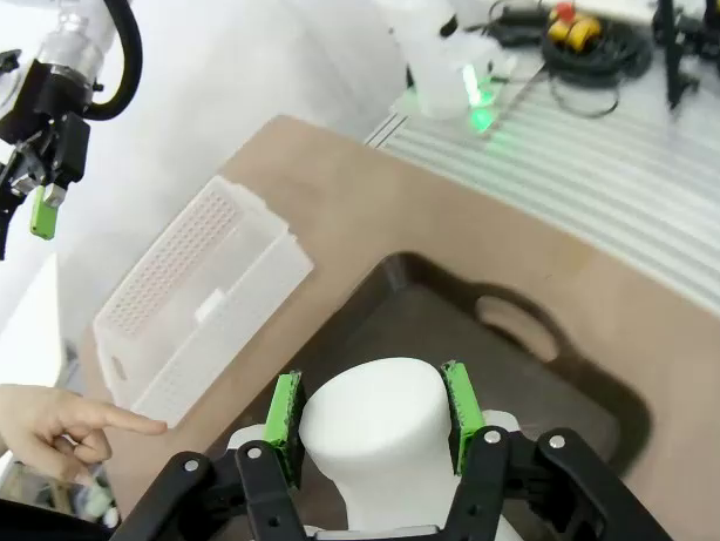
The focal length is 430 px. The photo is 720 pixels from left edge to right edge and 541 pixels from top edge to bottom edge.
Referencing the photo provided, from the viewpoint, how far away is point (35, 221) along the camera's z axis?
0.806 feet

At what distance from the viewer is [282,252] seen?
427mm

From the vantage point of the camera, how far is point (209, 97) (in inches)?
46.50

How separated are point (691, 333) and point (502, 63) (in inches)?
24.29

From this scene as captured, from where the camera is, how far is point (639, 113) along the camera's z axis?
0.56 m

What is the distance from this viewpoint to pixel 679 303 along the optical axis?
0.28 m

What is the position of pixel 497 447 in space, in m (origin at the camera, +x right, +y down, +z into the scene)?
(0.035, 0.045, 0.097)

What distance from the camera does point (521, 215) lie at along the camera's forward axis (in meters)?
0.39

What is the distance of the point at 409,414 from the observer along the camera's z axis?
0.12 metres

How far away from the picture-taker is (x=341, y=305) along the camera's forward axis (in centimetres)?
39.1

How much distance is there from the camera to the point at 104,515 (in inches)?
47.43

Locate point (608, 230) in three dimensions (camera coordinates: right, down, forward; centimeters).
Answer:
(31.7, -5.2, 47.9)

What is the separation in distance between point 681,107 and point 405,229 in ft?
1.78

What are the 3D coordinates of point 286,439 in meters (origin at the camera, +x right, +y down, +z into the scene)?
(-0.021, 0.049, 0.117)

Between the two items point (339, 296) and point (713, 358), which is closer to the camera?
point (713, 358)

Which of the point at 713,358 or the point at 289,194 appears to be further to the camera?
the point at 289,194

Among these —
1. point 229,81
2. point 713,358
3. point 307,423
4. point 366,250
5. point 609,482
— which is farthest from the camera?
point 229,81

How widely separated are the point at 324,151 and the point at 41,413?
1.567 feet

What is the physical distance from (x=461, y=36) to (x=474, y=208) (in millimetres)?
410

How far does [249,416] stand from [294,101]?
3.962 ft

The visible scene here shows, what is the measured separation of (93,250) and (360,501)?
1.32 meters

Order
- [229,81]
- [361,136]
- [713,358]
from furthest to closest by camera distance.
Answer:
[361,136] → [229,81] → [713,358]

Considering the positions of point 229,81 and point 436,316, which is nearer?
point 436,316
